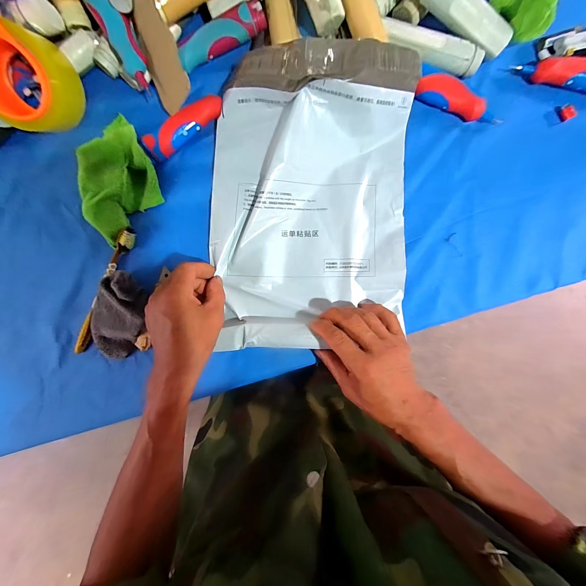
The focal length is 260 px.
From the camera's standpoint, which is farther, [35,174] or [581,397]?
[581,397]

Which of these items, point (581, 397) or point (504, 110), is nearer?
point (504, 110)

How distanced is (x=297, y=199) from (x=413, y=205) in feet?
0.503

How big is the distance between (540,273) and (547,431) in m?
0.957

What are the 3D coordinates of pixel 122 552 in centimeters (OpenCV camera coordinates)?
(-15.5, 23.6, 23.3)

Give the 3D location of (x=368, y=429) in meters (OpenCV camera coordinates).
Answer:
(0.108, 0.195, 0.368)

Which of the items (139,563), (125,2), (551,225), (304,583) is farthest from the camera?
(551,225)

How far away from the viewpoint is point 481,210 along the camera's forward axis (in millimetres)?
342

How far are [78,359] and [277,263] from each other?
0.304 metres

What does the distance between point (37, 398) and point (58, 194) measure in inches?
11.15

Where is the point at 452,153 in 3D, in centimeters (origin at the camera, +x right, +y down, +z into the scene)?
(21.4, -18.8, 34.4)

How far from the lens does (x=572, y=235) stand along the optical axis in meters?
0.338

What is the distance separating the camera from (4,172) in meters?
0.353

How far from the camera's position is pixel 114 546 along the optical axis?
9.30 inches

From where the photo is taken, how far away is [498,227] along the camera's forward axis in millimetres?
344

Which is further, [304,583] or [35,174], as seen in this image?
[35,174]

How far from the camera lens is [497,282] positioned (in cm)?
34.2

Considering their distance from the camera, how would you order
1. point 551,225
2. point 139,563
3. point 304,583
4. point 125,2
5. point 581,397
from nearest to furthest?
point 304,583 → point 139,563 → point 125,2 → point 551,225 → point 581,397

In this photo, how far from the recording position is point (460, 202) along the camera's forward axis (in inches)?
13.49

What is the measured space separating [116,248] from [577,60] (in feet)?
2.082

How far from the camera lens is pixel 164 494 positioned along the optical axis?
26.6 cm

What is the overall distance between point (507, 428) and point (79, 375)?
1.256 meters

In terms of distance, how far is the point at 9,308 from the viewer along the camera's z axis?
346mm
